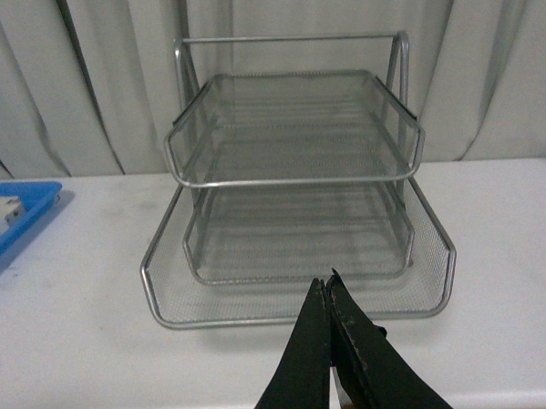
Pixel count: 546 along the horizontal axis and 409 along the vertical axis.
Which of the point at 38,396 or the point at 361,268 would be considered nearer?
the point at 38,396

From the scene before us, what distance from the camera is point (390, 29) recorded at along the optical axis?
0.578m

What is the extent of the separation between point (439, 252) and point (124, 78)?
21.86 inches

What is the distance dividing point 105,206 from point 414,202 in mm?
517

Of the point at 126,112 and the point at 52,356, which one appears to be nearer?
the point at 52,356

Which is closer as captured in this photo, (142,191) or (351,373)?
(351,373)

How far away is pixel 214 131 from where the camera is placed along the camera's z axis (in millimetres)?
625

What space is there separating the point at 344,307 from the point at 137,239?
0.531 meters

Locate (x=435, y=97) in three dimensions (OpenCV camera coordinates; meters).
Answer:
(0.288, -0.189, 0.634)

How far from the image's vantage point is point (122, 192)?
68.4cm

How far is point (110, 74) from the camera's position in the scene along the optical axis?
60.2 centimetres

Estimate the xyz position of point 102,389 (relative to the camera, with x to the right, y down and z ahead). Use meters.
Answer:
(-0.168, 0.183, 0.359)

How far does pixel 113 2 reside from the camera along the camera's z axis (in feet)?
1.805

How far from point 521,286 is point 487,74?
0.363 metres

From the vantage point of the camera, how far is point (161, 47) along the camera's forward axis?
1.856 ft

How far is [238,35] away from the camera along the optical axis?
1.920 feet

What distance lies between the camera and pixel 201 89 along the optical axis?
1.804 ft

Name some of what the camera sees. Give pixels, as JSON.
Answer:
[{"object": "rack", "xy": [293, 182]}]
